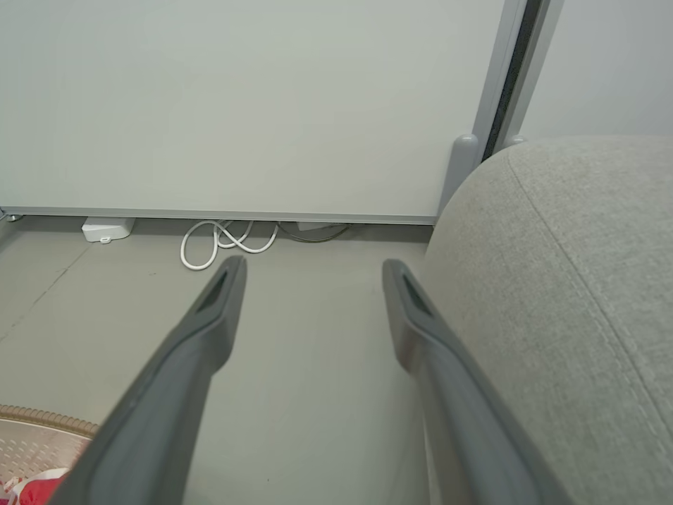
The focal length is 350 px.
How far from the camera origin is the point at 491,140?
584mm

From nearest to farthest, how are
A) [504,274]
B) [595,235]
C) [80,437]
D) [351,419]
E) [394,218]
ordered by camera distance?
[595,235]
[504,274]
[80,437]
[351,419]
[394,218]

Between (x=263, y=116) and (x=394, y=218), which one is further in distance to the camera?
(x=394, y=218)

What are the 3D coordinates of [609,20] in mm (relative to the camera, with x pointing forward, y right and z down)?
(452, 362, -307)

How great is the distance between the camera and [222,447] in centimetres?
41.9

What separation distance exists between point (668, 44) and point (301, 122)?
525mm

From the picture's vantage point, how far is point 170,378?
0.216ft

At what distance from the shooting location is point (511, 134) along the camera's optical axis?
56.3 centimetres

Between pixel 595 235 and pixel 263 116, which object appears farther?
pixel 263 116

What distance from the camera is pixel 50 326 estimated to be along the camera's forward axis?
1.787 ft

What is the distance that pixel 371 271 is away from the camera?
0.67 metres

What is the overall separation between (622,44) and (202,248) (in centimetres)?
76.5

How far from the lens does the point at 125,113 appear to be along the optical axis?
1.810ft

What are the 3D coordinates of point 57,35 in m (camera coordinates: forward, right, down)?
(0.474, -0.419, -0.327)

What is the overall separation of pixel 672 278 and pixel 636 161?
12.4cm

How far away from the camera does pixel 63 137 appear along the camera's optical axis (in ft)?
1.90

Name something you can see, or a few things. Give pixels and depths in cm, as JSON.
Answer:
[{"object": "white panel", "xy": [221, 105], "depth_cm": 54.0}, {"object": "seat", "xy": [609, 295], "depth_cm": 16.6}]

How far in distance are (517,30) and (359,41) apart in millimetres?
216
